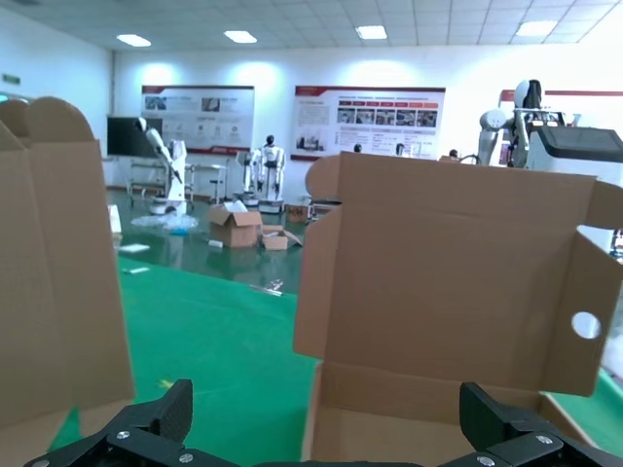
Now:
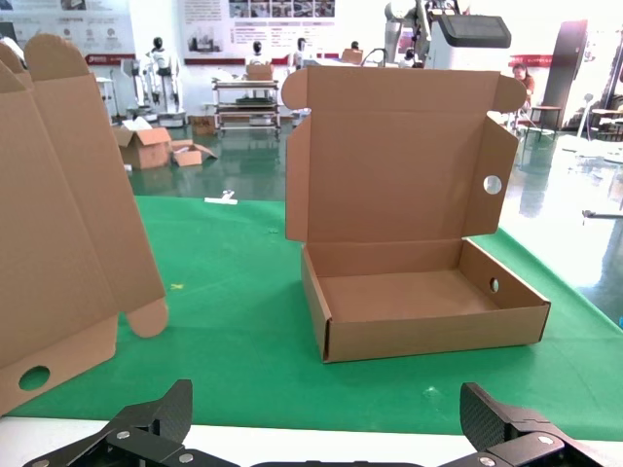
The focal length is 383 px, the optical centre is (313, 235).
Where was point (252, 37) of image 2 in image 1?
[355, 140]
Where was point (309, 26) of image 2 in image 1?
[409, 134]
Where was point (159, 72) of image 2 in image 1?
[266, 164]
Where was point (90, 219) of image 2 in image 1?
[59, 292]
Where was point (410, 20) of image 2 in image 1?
[507, 130]
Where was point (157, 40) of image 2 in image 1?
[269, 137]
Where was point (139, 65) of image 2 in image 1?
[251, 157]
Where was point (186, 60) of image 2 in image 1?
[292, 156]
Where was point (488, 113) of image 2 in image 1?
[579, 228]
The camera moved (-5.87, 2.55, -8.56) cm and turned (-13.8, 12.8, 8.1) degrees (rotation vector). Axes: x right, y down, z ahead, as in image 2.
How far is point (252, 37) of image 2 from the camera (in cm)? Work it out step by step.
In image 1: (355, 140)
Lens distortion: small
With the camera's turn undone = (355, 140) rotated by (13.8, -12.8, -8.1) degrees = (247, 34)
Disparity in x = 247 - 252 = -5 px, too small to triangulate
Estimated depth ≈ 476.5 cm
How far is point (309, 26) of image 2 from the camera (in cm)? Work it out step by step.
In image 1: (409, 134)
Lens distortion: small
With the camera's turn undone = (409, 134) rotated by (13.8, -12.8, -8.1) degrees = (304, 23)
Disparity in x = 304 - 309 = -5 px, too small to triangulate
Estimated depth ≈ 473.8 cm
